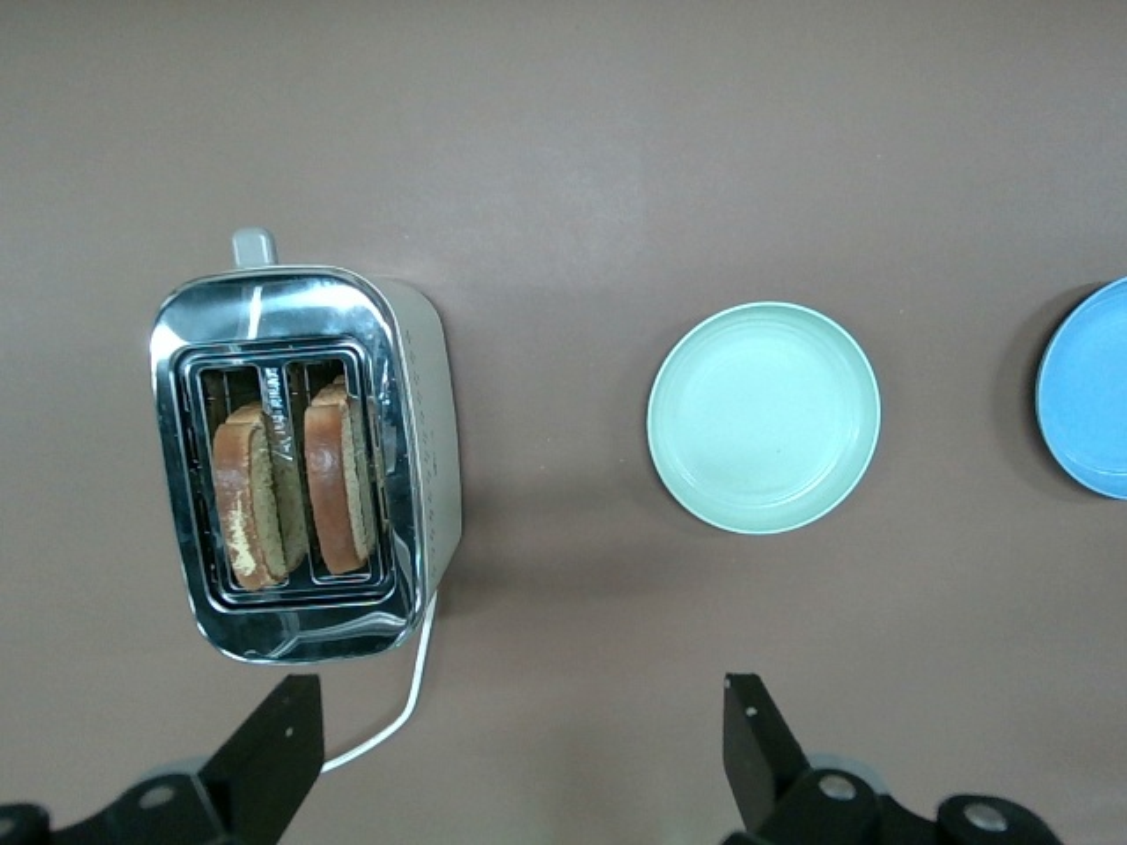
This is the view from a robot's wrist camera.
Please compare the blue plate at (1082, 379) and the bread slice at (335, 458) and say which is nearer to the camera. bread slice
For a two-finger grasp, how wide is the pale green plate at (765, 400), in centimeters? 19.7
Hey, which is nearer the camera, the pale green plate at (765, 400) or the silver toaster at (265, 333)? silver toaster
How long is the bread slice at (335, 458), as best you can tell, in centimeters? 11.2
